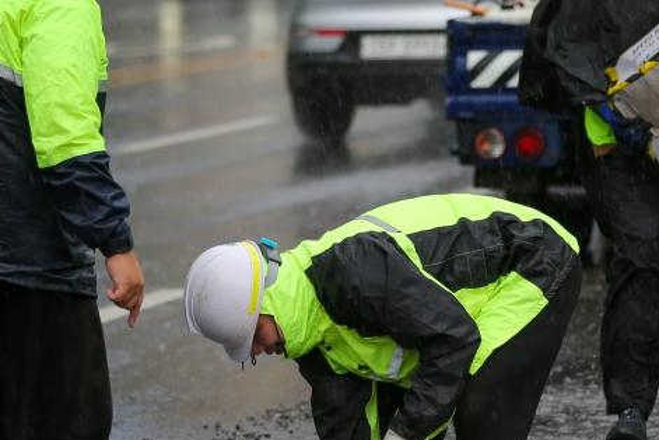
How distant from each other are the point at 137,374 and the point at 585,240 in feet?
10.0

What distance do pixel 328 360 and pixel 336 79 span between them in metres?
10.3

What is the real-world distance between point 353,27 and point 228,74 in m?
6.10

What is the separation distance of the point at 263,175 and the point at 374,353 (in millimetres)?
9035

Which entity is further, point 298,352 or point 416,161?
point 416,161

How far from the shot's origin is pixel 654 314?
731 centimetres

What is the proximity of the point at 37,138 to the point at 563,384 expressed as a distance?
140 inches

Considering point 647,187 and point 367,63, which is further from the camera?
point 367,63

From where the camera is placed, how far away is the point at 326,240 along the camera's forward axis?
18.1ft

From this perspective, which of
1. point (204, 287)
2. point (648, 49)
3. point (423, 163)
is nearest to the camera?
point (204, 287)

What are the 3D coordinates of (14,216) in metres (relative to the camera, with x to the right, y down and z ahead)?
(-0.71, -0.01, 5.47)

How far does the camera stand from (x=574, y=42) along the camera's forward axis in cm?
744

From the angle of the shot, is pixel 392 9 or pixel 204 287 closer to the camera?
pixel 204 287

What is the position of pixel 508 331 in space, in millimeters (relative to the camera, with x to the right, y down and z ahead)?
(423, 263, 5667)

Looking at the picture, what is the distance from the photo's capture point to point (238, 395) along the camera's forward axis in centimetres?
860

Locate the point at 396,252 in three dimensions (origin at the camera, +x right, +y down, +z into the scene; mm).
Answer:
(151, 74, 5411)

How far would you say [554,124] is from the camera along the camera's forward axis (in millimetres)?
10355

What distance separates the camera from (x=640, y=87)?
282 inches

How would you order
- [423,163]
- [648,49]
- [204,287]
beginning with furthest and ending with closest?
[423,163]
[648,49]
[204,287]

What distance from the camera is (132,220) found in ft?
42.1

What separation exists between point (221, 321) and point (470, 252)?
65 centimetres

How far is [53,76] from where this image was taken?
17.5 feet

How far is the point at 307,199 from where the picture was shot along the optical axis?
43.8 feet
